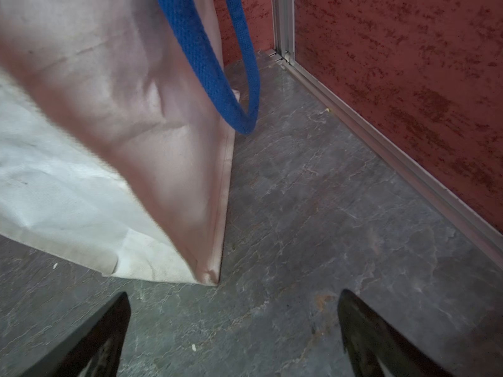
[request] Question for the scene: gripper goes 4.7 cm ahead in its facing direction — is the canvas bag at [83, 136] still beyond it? Answer in JSON.
[reply] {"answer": false}
[request] Is the canvas bag at [83, 136] positioned to the left or right of the gripper in this frame? Answer in JSON.
[reply] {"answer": "left"}
